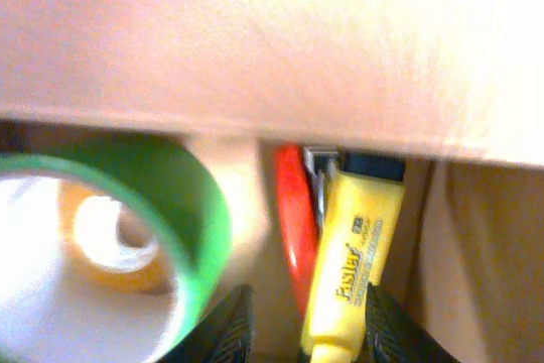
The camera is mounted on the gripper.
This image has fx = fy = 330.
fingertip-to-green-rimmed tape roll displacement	left by 6cm, up by 3cm and forward by 3cm
